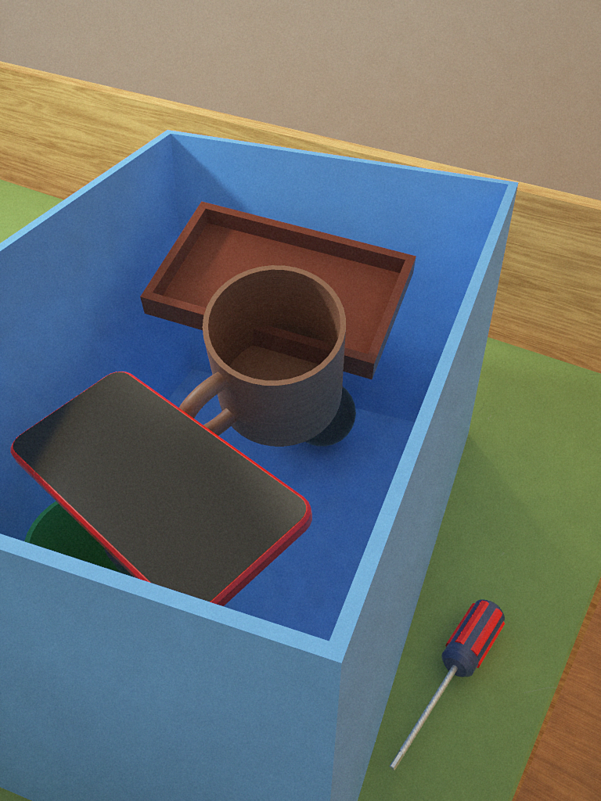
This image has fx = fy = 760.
**How far into the scene is the mug at [232, 342], counting from the camera? Answer in cm. Round it. Write numbers in words.**
Forty-seven centimetres

**What depth would a depth sensor at the camera report for point [203, 50]? Answer in cm. Round it. Write numbers in words.**
Two hundred thirty-six centimetres

**Which is further off, the screwdriver at [462, 655] or the phone at [162, 490]?**
The screwdriver

**Looking at this photo, would you say the tray at [270, 242] is nearer to the camera than point [379, 126]?**
Yes

**Tell me the distance between the camera and point [297, 457]. Answer in cm. Round it. Write numbers in words.**
Sixty-one centimetres

**Which of point [127, 744] and point [336, 447] is the camera farther from?**
Point [336, 447]

**How far back from the lens is point [314, 664]? Answer in cm. Round it. Write numbers in words.**
Twenty-three centimetres

**How far away from the viewer does point [427, 44] sit? Answer in cm. Round it. Write numbers in words.**
Two hundred forty-one centimetres

